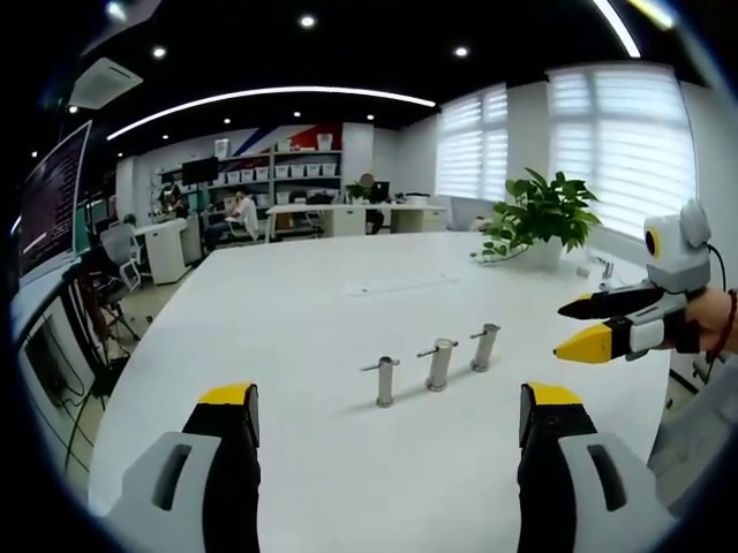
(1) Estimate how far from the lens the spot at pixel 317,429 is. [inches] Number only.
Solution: 8.1
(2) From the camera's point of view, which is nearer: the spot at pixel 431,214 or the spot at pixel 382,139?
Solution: spot at pixel 431,214
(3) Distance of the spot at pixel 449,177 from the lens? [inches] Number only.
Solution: 159.2
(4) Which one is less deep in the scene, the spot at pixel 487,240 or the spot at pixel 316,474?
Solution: spot at pixel 316,474
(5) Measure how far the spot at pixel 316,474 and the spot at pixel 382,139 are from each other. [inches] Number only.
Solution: 246.9
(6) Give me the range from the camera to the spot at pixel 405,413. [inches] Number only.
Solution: 9.2
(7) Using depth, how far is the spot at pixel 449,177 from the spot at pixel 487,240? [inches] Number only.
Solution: 132.5
